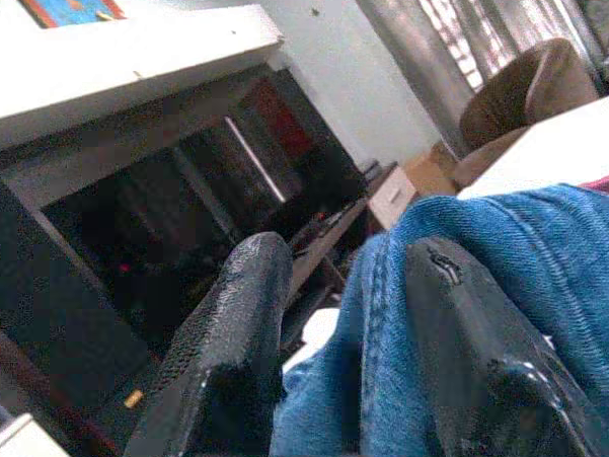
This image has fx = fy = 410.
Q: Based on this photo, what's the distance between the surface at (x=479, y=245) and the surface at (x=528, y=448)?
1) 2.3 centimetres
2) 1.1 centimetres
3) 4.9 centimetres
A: 3)
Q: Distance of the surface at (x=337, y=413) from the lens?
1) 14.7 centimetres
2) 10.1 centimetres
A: 2)
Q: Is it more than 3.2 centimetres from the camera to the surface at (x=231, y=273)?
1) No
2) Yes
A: 2)
